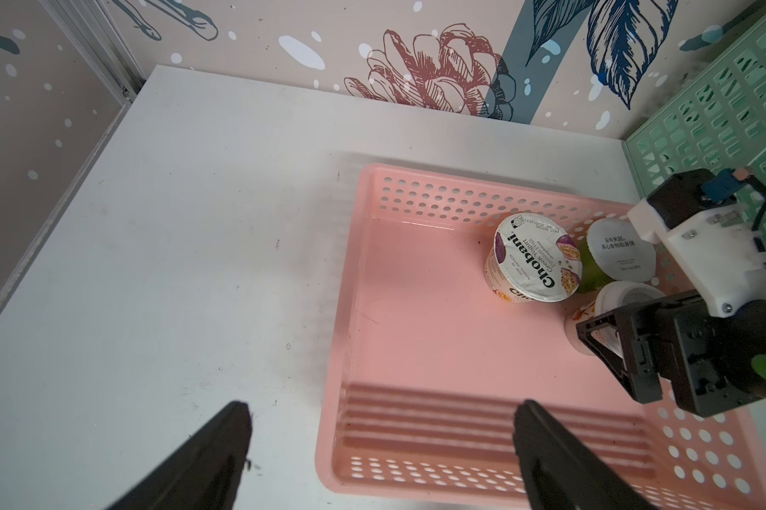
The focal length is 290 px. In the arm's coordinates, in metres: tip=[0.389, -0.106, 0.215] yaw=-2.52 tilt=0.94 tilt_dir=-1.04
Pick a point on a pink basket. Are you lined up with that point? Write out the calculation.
Pink basket: pixel (443, 355)
Going straight down, the gripper lands at: (357, 406)
Error right in the picture ≈ 0.089 m
Error up in the picture ≈ 0.045 m
Picture right, in the arm's axes = (cos(yaw), sin(yaw)) = (cos(-2.52), sin(-2.52)) = (-0.813, -0.582)
Picture up, in the arm's axes = (-sin(yaw), cos(yaw)) = (0.582, -0.813)
Move = error right · picture right + error up · picture up = 0.089 · (-0.813, -0.582) + 0.045 · (0.582, -0.813) = (-0.046, -0.088) m
Target = tip + move = (0.389, -0.106) + (-0.046, -0.088) = (0.343, -0.194) m
Length of the move = √((-0.046)² + (-0.088)²) = 0.099 m
Lined up (within 0.02 m)? 0.099 ≥ 0.02, so no
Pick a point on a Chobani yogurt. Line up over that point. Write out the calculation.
Chobani yogurt: pixel (534, 259)
Going straight down, the gripper lands at: (357, 406)
Error right in the picture ≈ 0.175 m
Error up in the picture ≈ 0.126 m
Picture right, in the arm's axes = (cos(yaw), sin(yaw)) = (cos(-2.52), sin(-2.52)) = (-0.813, -0.582)
Picture up, in the arm's axes = (-sin(yaw), cos(yaw)) = (0.582, -0.813)
Move = error right · picture right + error up · picture up = 0.175 · (-0.813, -0.582) + 0.126 · (0.582, -0.813) = (-0.069, -0.204) m
Target = tip + move = (0.389, -0.106) + (-0.069, -0.204) = (0.320, -0.310) m
Length of the move = √((-0.069)² + (-0.204)²) = 0.215 m
Lined up before the move (within 0.02 m)? 0.215 ≥ 0.02, so no
